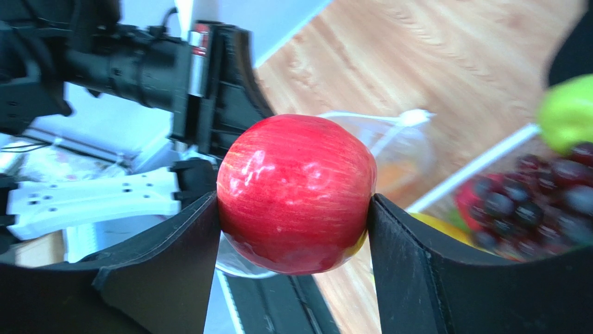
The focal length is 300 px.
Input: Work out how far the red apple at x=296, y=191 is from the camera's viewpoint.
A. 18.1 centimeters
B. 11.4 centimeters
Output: B
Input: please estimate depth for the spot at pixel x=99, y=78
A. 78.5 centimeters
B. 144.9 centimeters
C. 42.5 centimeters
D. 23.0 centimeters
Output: D
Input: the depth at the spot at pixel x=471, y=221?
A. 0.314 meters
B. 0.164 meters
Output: A
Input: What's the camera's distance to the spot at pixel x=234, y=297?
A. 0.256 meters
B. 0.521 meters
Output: B
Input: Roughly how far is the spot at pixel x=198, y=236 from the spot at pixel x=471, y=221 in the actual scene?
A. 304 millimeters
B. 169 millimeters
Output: A
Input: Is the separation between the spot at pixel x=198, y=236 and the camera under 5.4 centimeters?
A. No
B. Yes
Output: A
